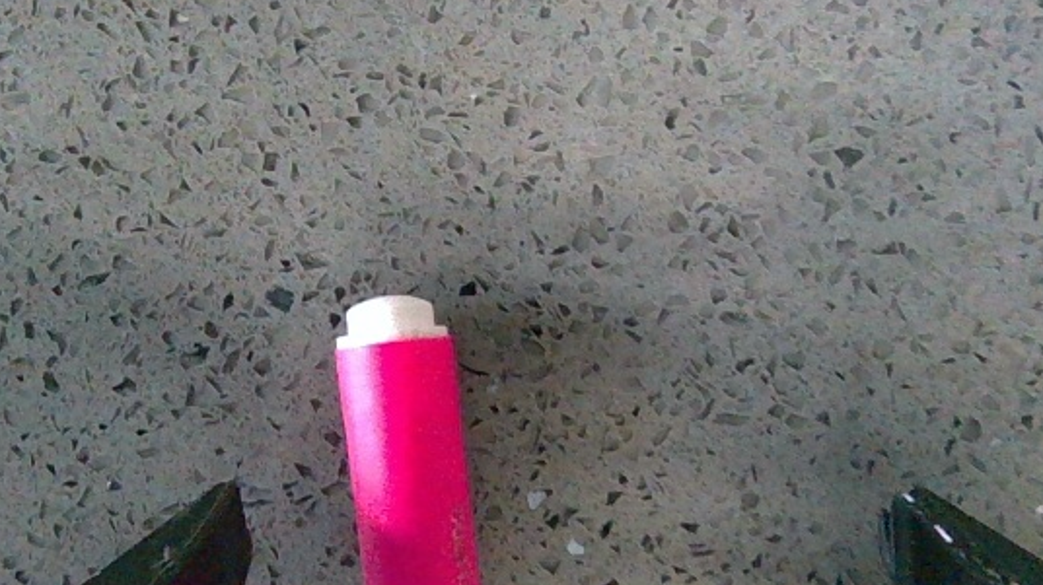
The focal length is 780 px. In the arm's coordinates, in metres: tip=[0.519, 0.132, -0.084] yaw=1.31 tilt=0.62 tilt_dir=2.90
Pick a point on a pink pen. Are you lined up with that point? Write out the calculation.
Pink pen: at (397, 360)
Spot straight below the gripper: (546, 500)
Offset right in the image ≈ -0.019 m
Offset up in the image ≈ 0.019 m
Image right, in the arm's axes = (cos(yaw), sin(yaw)) = (cos(1.31), sin(1.31)) = (0.258, 0.966)
Image up, in the arm's axes = (-sin(yaw), cos(yaw)) = (-0.966, 0.258)
Move = offset right × image right + offset up × image up = -0.019 × (0.258, 0.966) + 0.019 × (-0.966, 0.258) = (-0.023, -0.013) m
New position = tip + move = (0.519, 0.132) + (-0.023, -0.013) = (0.496, 0.119) m
Length of the move = √((-0.023)² + (-0.013)²) = 0.026 m
Lined up (within 0.02 m)? 0.026 ≥ 0.02, so no
